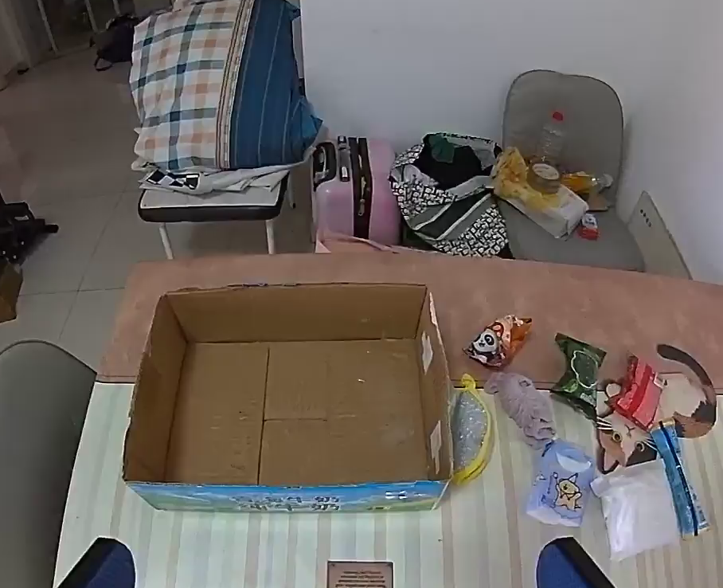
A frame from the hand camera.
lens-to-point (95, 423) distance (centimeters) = 57.5
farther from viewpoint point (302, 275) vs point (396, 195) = point (396, 195)
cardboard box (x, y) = (287, 406)
